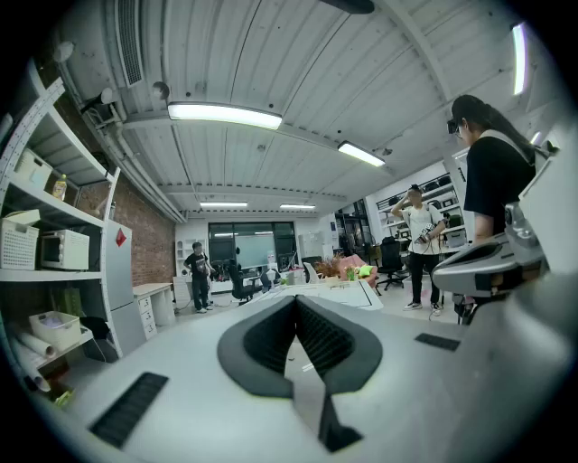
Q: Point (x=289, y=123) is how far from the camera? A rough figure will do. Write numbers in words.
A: one hundred sixty-five centimetres
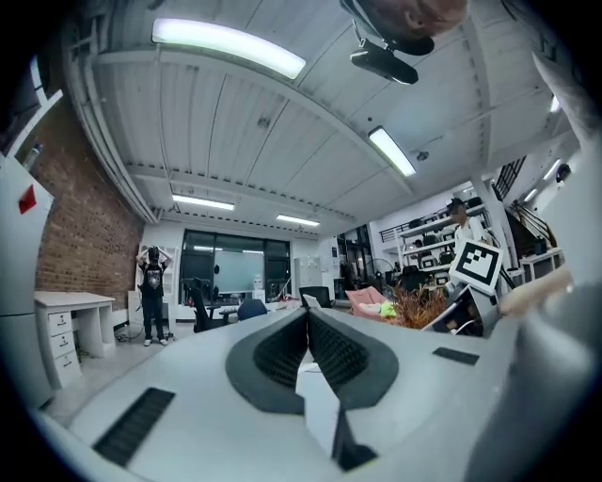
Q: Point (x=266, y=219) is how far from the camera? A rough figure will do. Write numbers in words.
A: three hundred ninety-nine centimetres
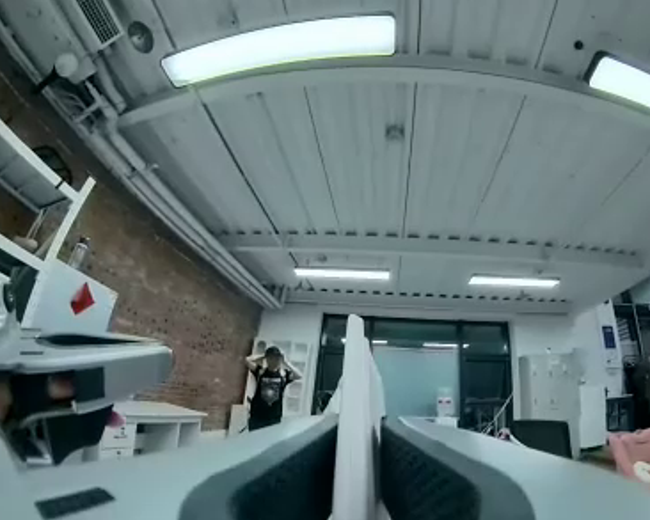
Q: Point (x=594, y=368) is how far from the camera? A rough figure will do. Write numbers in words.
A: two hundred ninety-four centimetres
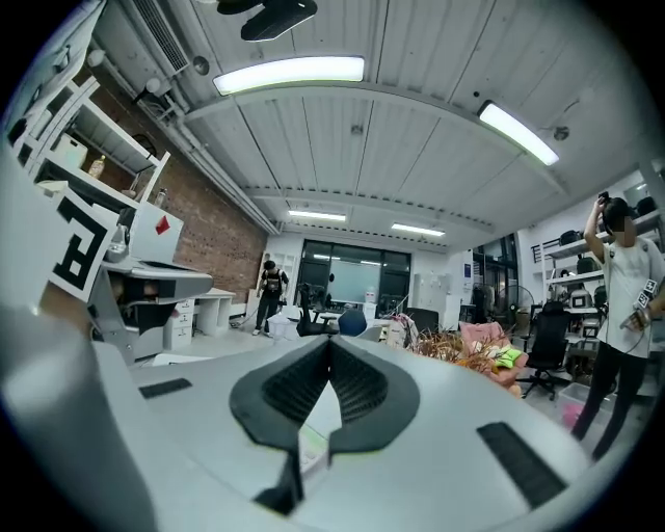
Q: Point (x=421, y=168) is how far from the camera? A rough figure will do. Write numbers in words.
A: one hundred eighty-five centimetres
